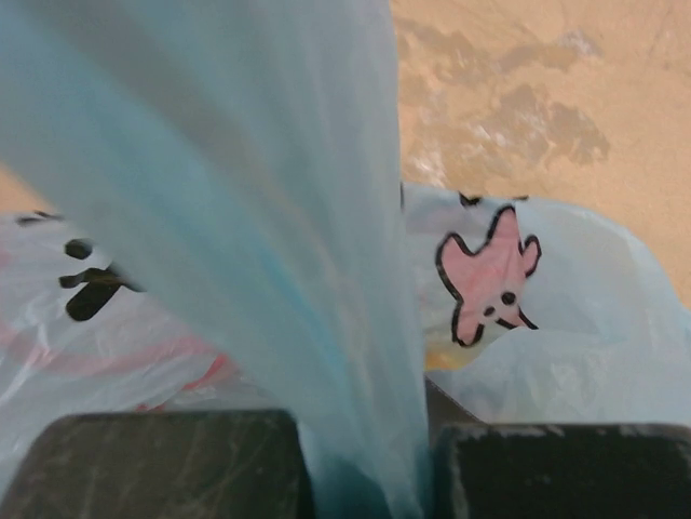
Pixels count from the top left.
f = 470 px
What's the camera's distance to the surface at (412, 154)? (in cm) Around 24.0 cm.
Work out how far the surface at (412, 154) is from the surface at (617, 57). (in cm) roughly 11.7 cm
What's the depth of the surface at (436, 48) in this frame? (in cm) The surface at (436, 48) sits about 24.8 cm away.
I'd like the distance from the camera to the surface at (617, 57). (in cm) About 22.9 cm.
